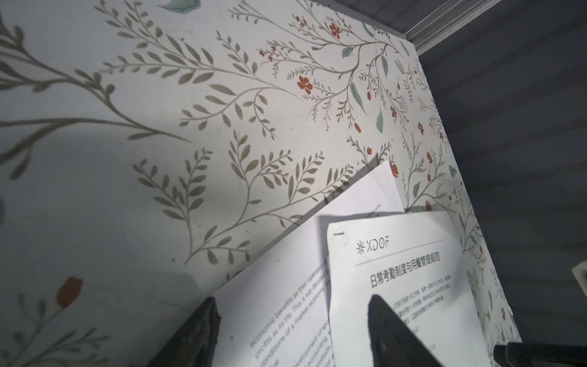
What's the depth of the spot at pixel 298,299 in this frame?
0.130 m

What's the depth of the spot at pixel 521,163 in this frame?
0.374 m

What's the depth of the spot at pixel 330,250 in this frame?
0.153 m

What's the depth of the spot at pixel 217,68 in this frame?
0.132 m

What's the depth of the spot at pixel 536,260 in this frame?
0.387 m

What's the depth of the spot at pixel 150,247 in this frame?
0.092 m

